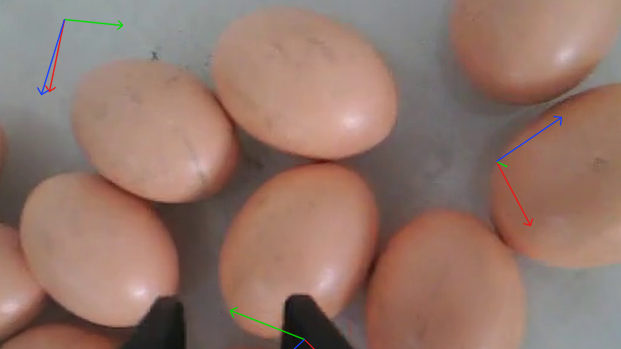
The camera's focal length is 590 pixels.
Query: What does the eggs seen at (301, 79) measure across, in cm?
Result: 4.1 cm wide.
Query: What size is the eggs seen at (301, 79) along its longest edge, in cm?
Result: I make the eggs seen at (301, 79) about 5.8 cm.
